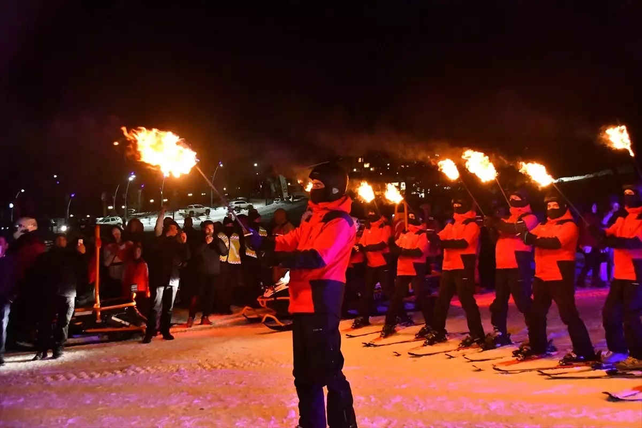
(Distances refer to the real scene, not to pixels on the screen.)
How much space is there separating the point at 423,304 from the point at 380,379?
2.90 m

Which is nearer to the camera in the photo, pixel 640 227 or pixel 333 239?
pixel 333 239

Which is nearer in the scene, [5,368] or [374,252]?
[5,368]

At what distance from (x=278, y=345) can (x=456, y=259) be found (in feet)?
10.5

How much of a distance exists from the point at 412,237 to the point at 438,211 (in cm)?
789

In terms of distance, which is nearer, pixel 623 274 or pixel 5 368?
pixel 623 274

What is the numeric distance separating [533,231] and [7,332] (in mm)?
9084

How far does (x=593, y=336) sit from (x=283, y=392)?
5037 mm

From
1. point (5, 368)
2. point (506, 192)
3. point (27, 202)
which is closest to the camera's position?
point (5, 368)

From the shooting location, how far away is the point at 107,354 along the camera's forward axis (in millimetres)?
8352

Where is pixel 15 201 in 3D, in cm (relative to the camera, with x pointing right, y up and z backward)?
(-1437, 59, -2472)

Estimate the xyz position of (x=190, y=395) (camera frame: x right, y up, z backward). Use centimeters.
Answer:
(-144, -200, -579)

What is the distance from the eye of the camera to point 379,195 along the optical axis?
13.8 meters

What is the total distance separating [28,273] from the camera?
28.7ft

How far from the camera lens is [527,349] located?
7.03 meters

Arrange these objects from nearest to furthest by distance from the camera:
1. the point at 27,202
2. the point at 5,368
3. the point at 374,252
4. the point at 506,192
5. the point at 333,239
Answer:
the point at 333,239 < the point at 5,368 < the point at 374,252 < the point at 506,192 < the point at 27,202

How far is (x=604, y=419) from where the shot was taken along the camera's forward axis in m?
4.58

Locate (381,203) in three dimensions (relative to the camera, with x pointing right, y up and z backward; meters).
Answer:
(1.39, 0.24, -11.99)

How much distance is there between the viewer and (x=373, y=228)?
10.4 metres

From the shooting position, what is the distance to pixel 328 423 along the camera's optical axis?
3.99 m

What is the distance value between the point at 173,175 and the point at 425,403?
143 inches

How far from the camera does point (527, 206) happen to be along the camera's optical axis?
25.3 feet

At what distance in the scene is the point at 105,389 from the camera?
20.2 feet
